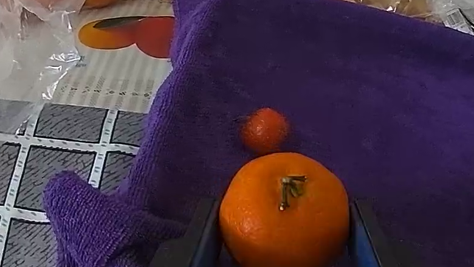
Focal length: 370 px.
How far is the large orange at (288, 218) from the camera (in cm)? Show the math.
Physical span ≈ 3.8 cm
Edge pixels: (219, 218), (348, 218)
Span in pixels = 348 − 219 = 129 px
Distance from the camera = focal length × physical span / span in pixels = 370 × 3.8 / 129 = 10.9 cm
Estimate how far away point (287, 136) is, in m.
0.194
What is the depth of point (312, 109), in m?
0.213
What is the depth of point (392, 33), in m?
0.257
